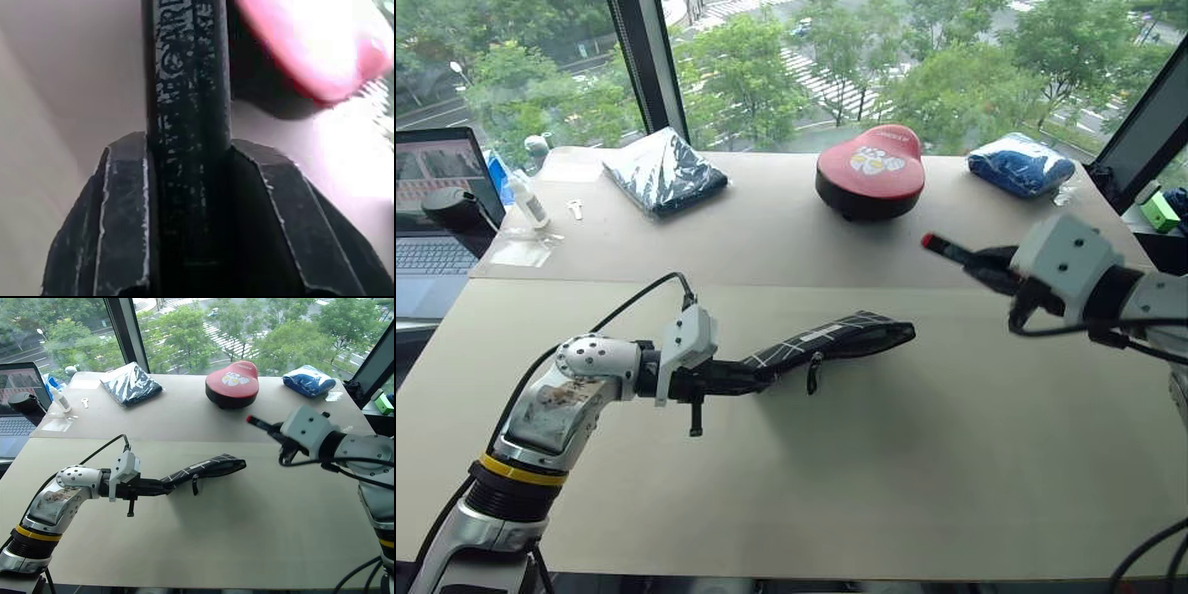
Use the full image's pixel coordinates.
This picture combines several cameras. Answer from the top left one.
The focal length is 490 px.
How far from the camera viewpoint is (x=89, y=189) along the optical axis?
75 millimetres

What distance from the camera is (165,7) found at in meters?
0.093

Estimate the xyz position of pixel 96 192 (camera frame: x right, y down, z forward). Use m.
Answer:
(-0.015, 0.007, 0.073)

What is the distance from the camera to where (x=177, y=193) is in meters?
0.085

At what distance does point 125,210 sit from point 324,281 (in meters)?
0.027

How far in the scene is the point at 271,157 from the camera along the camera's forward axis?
8.6cm

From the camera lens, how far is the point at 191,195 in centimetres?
8.5

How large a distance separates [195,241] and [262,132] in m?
0.277

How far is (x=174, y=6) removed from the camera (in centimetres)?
9.3

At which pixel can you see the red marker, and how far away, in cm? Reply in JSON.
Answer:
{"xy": [185, 61], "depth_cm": 9.1}

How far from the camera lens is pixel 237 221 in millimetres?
86

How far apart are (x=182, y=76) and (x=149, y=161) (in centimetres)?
1.8

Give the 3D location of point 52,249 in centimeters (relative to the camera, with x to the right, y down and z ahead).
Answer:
(-1.9, 1.3, 6.4)

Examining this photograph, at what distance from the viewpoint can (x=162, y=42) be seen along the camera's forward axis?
0.093m
